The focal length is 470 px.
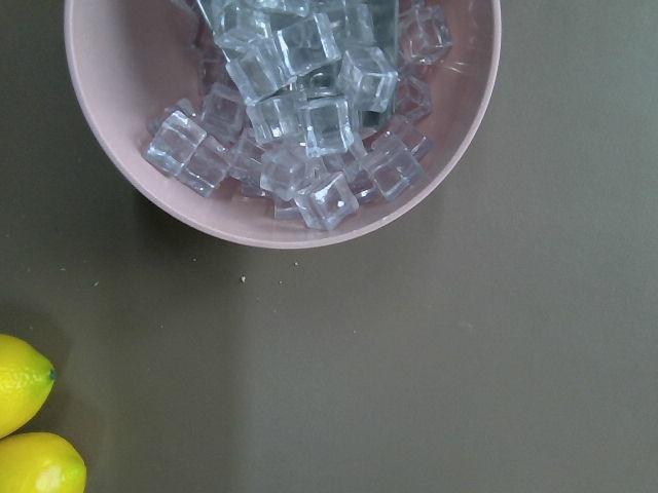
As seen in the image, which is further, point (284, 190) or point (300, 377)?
point (300, 377)

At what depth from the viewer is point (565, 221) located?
33.1cm

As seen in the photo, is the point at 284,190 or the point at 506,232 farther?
the point at 506,232

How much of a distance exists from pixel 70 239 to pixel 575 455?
390mm

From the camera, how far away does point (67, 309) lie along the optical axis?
1.065 ft

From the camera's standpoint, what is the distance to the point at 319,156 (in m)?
0.244

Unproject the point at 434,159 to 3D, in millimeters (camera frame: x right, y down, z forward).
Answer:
(55, -44, 247)

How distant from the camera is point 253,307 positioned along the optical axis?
329 millimetres

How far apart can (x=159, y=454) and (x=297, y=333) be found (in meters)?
0.131

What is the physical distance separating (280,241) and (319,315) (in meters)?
0.113

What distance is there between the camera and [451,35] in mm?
262

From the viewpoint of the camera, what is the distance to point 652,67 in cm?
32.4

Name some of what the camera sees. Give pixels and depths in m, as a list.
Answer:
- ice bowl [309,234]: 0.244 m

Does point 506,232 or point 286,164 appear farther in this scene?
point 506,232

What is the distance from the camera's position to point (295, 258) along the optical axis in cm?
32.8

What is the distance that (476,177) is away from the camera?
32.6 centimetres

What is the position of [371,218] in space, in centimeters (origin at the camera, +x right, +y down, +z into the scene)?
(2.1, -1.3, 23.7)

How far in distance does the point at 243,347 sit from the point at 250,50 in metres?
0.196
